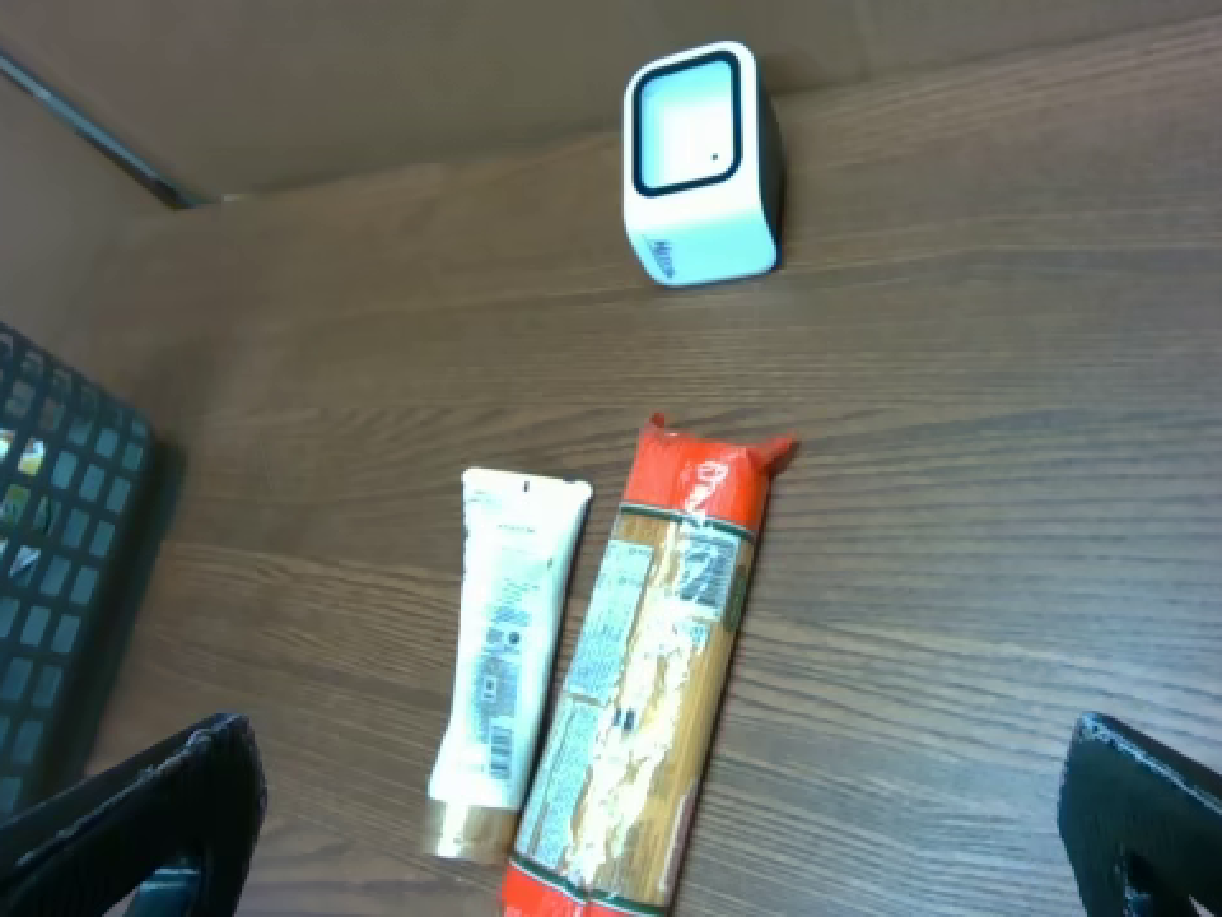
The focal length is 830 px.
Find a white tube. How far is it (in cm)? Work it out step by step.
Location: (525, 510)
Edge pixels: (480, 858), (528, 474)
Size in the image = sqrt((528 - 480)^2 + (858 - 474)^2) = 387 px
Actual size ≈ 20.2 cm
Distance = focal length * actual size / size in the image = 830 * 20.2 / 387 = 43.3 cm
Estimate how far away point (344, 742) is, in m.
0.505
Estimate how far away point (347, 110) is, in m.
0.757
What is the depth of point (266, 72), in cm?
74.2
